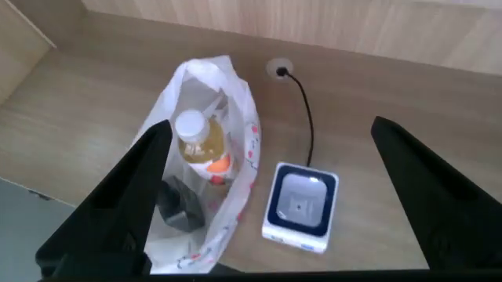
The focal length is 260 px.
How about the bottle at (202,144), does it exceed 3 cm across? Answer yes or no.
yes

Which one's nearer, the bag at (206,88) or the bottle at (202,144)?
the bottle

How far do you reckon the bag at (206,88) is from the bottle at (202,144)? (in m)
0.194 m

